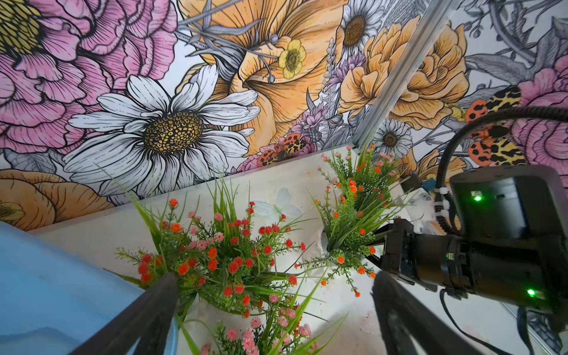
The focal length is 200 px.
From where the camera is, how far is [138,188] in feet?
1.34

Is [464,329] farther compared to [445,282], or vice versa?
[464,329]

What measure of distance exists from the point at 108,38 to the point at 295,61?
0.29m

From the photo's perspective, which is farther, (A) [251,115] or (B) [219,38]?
(A) [251,115]

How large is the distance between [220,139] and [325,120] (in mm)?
292

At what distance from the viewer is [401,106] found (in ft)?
1.89

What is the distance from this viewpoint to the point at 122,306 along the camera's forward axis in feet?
0.52

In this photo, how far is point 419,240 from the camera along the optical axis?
25.9 cm

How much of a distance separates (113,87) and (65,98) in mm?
55

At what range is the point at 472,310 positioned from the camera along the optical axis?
404mm

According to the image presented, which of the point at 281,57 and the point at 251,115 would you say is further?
the point at 251,115

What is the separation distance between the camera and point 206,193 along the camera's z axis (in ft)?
1.50

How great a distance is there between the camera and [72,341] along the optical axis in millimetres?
142

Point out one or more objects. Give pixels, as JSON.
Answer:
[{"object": "red-orange gypsophila", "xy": [221, 252]}]

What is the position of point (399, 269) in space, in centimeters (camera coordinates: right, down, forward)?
(15.0, 11.3, 24.5)

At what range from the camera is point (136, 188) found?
1.336ft

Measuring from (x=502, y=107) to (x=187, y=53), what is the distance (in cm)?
60.3

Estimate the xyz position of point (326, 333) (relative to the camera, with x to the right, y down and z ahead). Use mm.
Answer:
(78, 246, 323)
